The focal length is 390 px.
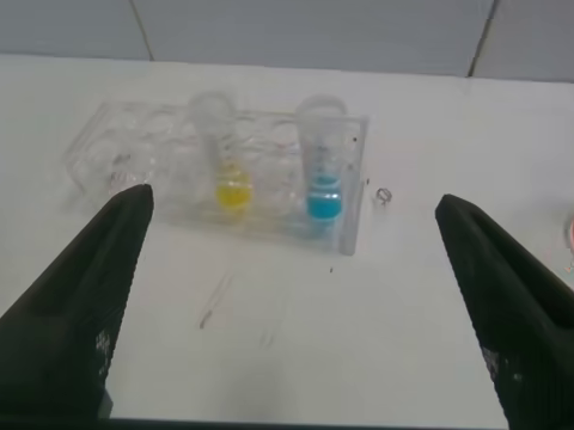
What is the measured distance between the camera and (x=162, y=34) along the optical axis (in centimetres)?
47.6

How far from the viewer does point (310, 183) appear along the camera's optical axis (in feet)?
0.940

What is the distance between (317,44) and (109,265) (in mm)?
423

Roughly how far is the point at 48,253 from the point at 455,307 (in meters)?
0.341

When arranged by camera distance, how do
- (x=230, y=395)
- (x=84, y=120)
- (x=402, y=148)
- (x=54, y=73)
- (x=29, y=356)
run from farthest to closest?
(x=54, y=73) > (x=84, y=120) > (x=402, y=148) > (x=230, y=395) > (x=29, y=356)

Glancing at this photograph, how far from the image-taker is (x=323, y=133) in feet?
0.832

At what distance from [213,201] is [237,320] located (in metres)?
0.120

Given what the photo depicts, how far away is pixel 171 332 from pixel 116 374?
4.7 cm

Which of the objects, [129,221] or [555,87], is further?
[555,87]

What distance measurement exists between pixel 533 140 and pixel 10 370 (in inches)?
17.39

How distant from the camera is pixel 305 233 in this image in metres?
0.334

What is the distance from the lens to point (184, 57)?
49.8 centimetres

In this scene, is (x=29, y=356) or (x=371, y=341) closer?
(x=29, y=356)

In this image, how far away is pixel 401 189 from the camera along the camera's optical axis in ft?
1.179

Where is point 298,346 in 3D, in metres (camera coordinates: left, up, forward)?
(-0.008, -0.094, 0.276)

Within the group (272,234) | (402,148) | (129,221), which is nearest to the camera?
(129,221)

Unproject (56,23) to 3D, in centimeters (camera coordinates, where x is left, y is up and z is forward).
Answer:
(30.5, 25.4, 49.3)

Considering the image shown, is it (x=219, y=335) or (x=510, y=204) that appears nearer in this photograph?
(x=219, y=335)

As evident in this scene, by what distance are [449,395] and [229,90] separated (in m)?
0.381

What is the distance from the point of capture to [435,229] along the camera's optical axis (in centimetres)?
33.2

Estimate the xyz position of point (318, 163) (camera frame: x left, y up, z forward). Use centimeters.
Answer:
(-2.1, 3.6, 26.9)

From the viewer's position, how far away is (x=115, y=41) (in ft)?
1.630

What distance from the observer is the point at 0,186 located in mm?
387
